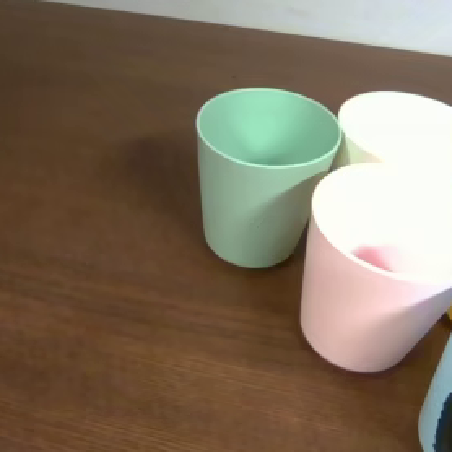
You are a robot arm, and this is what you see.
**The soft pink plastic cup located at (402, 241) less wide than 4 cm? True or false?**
false

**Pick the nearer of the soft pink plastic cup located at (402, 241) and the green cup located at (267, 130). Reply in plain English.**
Pretty sure it's the soft pink plastic cup.

